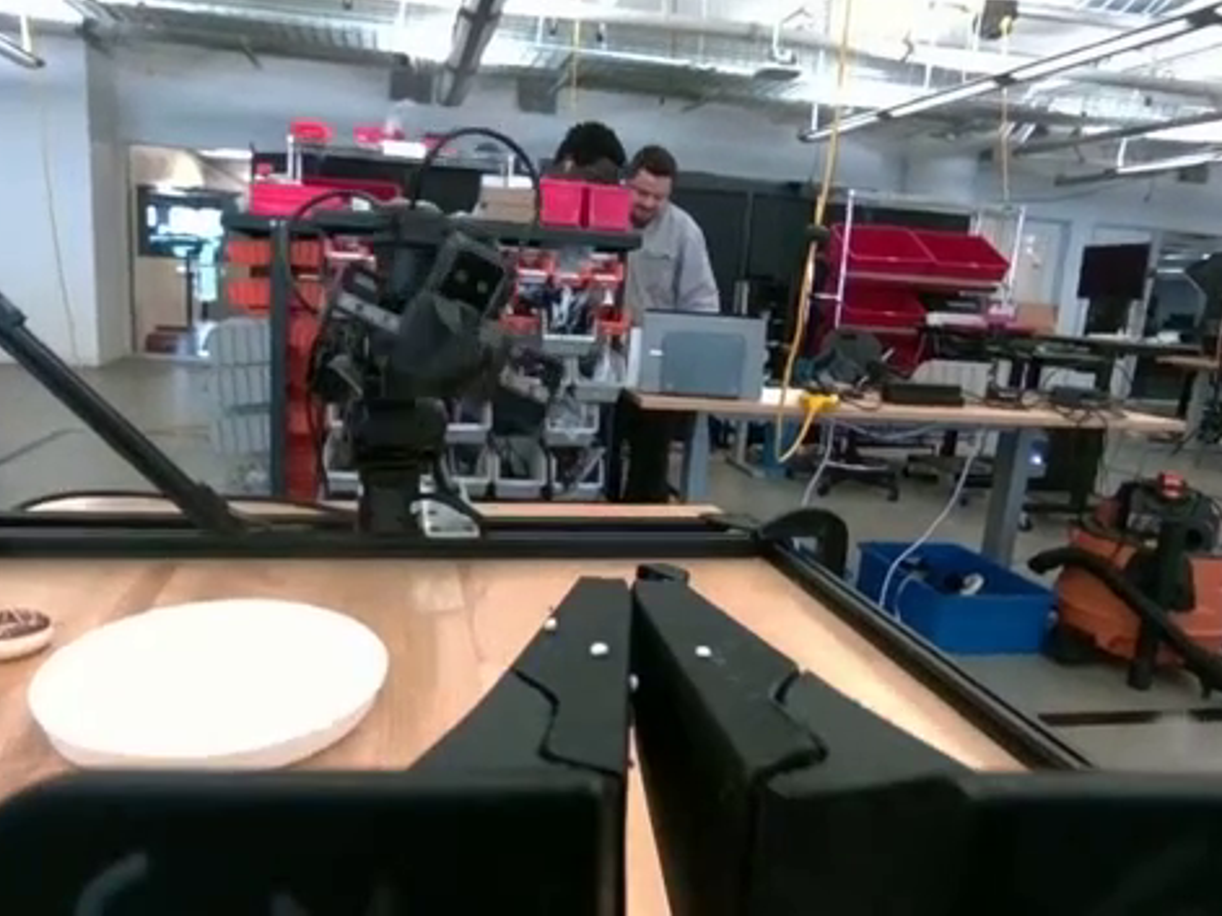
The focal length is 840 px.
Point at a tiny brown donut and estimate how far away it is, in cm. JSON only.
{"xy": [11, 631], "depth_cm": 55.3}
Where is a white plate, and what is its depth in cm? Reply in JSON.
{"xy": [214, 683], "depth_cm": 49.6}
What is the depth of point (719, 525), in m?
0.862
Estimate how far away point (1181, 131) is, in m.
4.974
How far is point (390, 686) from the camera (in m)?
0.531
